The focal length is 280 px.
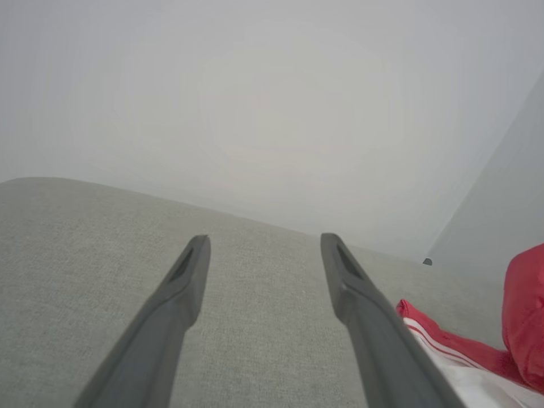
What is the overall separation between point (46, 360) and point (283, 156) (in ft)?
1.714

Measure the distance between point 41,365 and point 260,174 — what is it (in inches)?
20.12

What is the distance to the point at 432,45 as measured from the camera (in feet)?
1.765

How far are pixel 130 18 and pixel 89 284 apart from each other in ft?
1.600

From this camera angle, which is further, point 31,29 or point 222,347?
point 31,29

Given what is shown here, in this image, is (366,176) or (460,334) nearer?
(460,334)

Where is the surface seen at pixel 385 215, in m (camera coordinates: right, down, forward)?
(0.289, 0.029, 0.711)

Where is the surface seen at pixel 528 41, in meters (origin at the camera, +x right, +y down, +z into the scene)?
(0.526, -0.334, 0.537)

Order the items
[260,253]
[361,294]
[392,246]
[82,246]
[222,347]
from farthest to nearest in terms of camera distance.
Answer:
[392,246]
[260,253]
[82,246]
[222,347]
[361,294]

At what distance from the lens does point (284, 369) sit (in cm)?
24.1

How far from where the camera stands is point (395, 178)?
0.665 m

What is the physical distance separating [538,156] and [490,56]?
0.279m

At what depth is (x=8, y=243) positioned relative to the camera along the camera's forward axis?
282mm

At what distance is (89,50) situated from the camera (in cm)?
51.5

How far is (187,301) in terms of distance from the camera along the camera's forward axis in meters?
0.084

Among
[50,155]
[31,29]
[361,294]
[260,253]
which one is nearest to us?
[361,294]

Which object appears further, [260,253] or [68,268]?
[260,253]

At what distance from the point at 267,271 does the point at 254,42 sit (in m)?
0.431

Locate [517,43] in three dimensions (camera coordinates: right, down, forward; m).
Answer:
(0.502, -0.328, 0.539)

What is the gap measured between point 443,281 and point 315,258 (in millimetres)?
231

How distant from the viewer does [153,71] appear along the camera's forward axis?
0.539 metres

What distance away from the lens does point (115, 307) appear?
0.815ft

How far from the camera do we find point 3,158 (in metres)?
0.603
